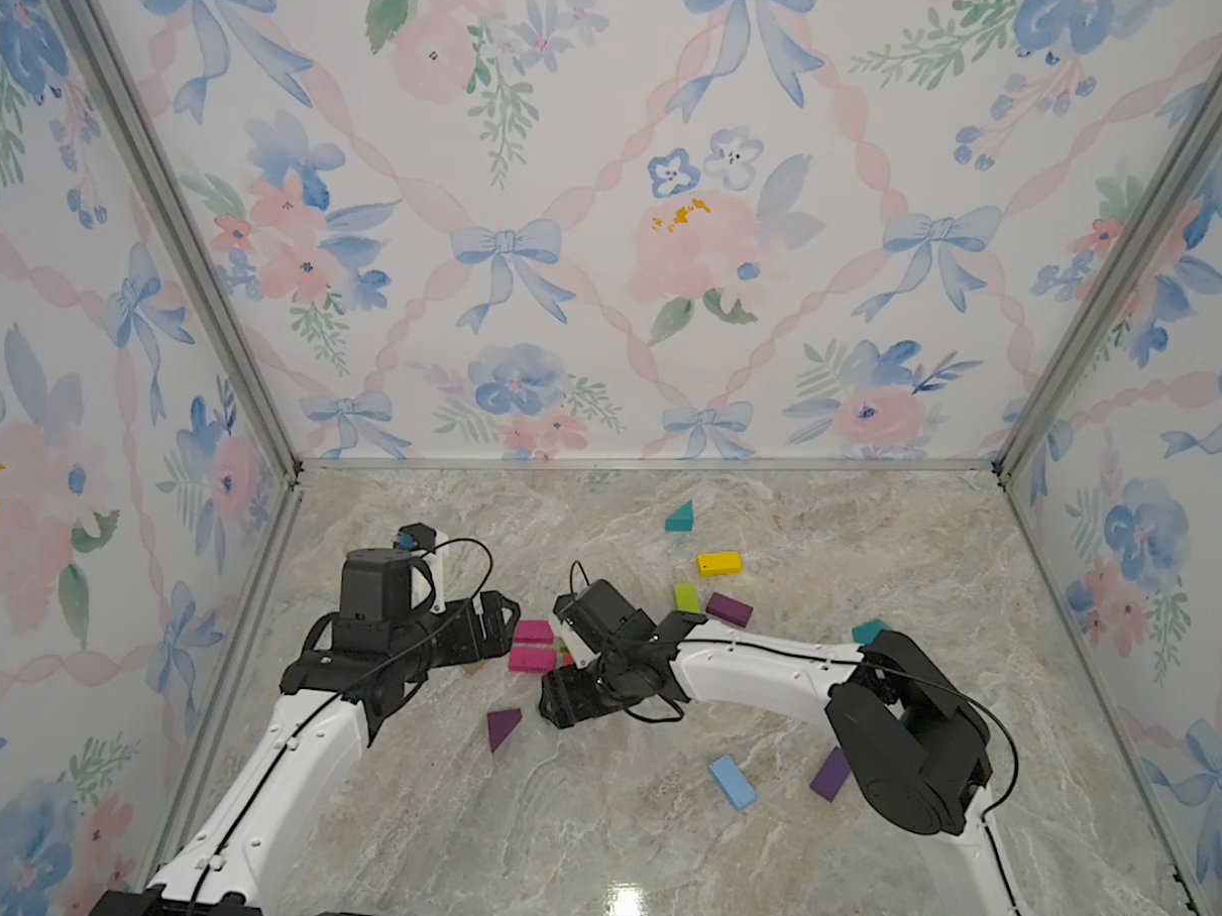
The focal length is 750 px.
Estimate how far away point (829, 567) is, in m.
1.112
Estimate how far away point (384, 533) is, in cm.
114.9
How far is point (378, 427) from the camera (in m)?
1.216
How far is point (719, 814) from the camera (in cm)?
88.2
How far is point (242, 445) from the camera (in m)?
1.152
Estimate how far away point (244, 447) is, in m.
1.160
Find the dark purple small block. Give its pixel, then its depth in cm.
(738, 612), 105.8 cm
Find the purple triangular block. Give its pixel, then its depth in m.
(500, 722), 0.942 m
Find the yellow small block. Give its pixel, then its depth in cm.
(710, 566), 109.8 cm
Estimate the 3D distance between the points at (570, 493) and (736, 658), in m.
0.592
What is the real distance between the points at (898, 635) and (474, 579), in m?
0.659
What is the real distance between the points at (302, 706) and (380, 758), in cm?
39.1
